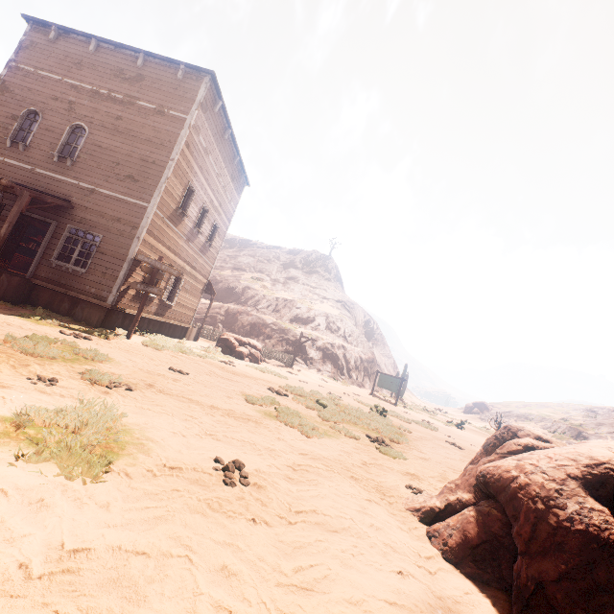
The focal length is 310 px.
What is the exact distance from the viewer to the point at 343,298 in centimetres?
4859

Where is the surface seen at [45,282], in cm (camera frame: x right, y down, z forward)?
(-959, -90, 1126)

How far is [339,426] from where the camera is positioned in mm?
8578

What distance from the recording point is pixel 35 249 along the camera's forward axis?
16109 mm

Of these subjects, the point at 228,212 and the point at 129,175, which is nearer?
the point at 129,175

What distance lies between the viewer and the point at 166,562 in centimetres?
204

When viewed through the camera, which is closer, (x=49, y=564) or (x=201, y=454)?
(x=49, y=564)

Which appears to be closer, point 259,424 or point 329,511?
point 329,511

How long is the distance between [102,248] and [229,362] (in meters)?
7.00

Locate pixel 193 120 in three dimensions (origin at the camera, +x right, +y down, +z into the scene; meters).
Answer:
(-4.62, -7.58, 12.48)

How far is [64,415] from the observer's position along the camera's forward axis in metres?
3.47

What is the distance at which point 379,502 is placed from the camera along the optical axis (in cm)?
423

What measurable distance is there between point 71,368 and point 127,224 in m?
7.80

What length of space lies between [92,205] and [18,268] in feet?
23.6

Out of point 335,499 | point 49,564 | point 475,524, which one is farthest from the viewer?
point 335,499

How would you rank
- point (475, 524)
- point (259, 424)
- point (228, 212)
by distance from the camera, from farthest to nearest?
point (228, 212) → point (259, 424) → point (475, 524)

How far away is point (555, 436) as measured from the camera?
27.4 meters

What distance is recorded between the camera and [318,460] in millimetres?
5141

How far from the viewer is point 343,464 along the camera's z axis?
210 inches

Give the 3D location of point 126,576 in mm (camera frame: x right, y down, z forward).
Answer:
(-1088, 1619, 1847)

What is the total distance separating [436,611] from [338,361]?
88.5ft

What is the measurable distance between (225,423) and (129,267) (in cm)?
872

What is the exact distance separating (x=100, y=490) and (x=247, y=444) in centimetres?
243
